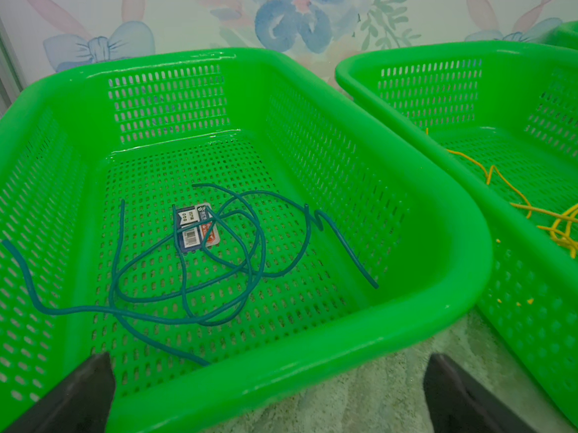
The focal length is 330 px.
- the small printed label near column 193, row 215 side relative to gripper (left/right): left
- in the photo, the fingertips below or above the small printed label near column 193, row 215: below
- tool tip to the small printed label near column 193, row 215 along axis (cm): 19.8
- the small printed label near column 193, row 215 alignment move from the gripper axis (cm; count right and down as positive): -7.1, 8.0
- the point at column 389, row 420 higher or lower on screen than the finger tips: lower
